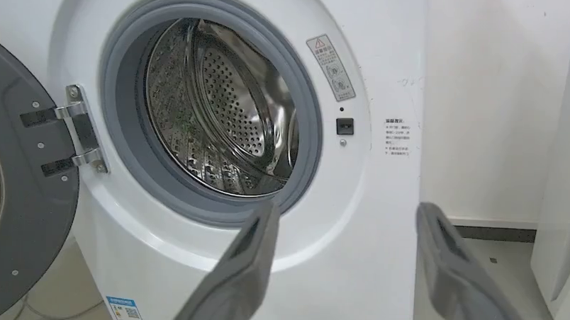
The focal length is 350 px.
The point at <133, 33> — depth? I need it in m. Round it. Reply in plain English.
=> The point at <133, 33> has a depth from the camera of 0.51 meters.
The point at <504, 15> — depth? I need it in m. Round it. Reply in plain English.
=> The point at <504, 15> has a depth from the camera of 0.73 meters.
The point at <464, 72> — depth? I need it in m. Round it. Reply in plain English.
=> The point at <464, 72> has a depth from the camera of 0.80 meters.
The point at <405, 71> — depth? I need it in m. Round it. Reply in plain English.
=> The point at <405, 71> has a depth from the camera of 0.38 meters.
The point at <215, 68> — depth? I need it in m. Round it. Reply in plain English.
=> The point at <215, 68> has a depth from the camera of 0.91 meters.
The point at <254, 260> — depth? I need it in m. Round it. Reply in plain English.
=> The point at <254, 260> has a depth from the camera of 0.09 meters.
